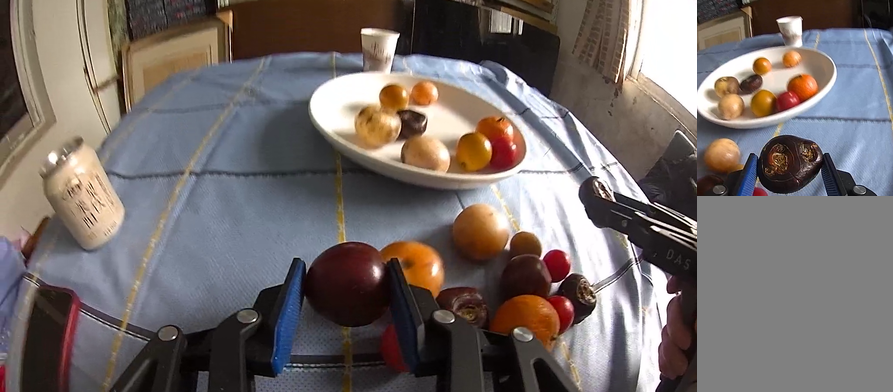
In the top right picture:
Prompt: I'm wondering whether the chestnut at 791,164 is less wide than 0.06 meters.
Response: yes

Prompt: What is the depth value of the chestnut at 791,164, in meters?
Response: 0.110

